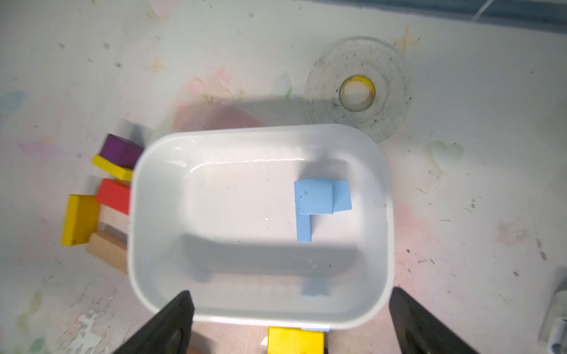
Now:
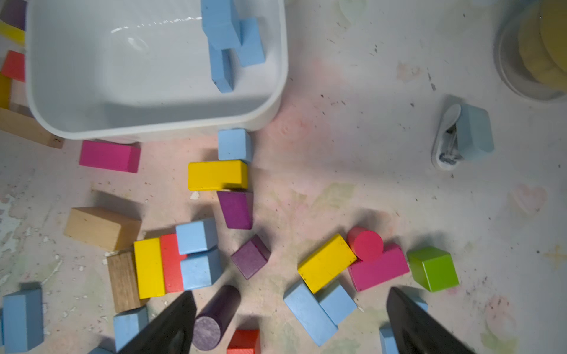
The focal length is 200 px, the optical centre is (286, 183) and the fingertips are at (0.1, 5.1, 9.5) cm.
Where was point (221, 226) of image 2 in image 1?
out of view
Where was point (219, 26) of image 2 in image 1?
[315, 203]
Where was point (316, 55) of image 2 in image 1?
[403, 205]
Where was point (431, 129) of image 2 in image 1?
[539, 307]
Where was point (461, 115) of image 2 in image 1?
out of view
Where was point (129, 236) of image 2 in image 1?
out of view
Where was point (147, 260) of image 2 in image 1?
out of view
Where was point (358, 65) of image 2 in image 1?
[451, 221]
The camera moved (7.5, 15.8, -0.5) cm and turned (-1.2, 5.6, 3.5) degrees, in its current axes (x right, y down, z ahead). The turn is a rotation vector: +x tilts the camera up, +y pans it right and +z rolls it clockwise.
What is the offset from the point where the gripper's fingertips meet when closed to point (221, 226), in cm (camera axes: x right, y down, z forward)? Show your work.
Same point in image 1: out of view, so can't triangulate
Depth ≈ 23.7 cm
Right of the camera ≈ -7.7 cm
Down from the camera ≈ 4.7 cm
From the fingertips = (right, down, depth) − fingertips = (-7.7, 4.7, 23.7) − (0.1, 5.1, 9.5) = (-7.8, -0.4, 14.2) cm
Between the fingers? no
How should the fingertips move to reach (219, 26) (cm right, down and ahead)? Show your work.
Same point in image 1: (315, 203)
Lens distortion: small
Corrected for the turn = (315, 203) rotated by (1.2, -5.6, -3.5) degrees = (296, 197)
Disparity in y = 197 − 26 = 171 px
Pixels from centre = 197 − 183 = 14 px
Depth = (focal length × move down − pixels from centre × move ahead) ÷ disparity = (200 × 15.8 − 14 × (-0.5)) ÷ 171 = (3160 − (-7)) ÷ 171 = 3167 ÷ 171 = 18.5 cm
Right of the camera ≈ -6.2 cm
Down from the camera ≈ -13.7 cm
From the fingertips = (right, down, depth) − fingertips = (-6.2, -13.7, 18.5) − (0.1, 5.1, 9.5) = (-6.3, -18.8, 9.0) cm
Between the fingers? no
